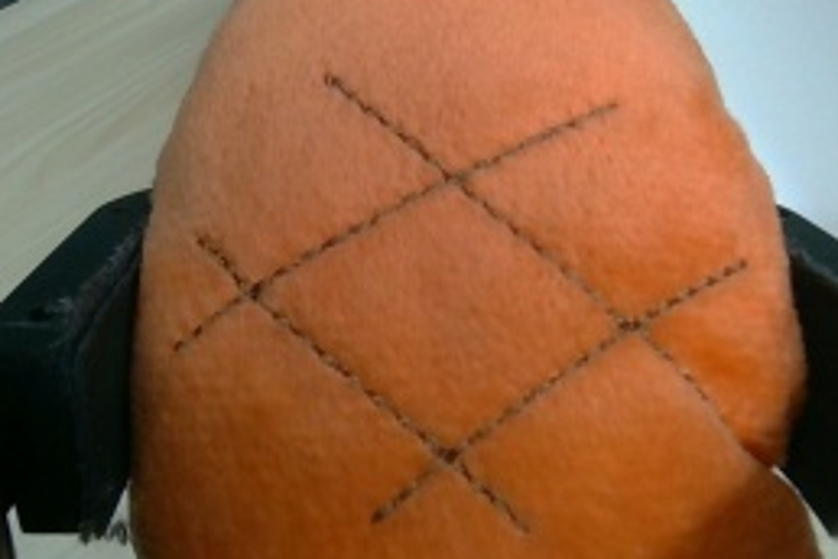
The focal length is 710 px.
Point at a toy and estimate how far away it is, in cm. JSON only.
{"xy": [466, 268], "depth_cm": 6.2}
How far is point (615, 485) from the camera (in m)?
0.06
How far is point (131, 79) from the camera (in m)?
0.37
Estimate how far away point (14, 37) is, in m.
0.39
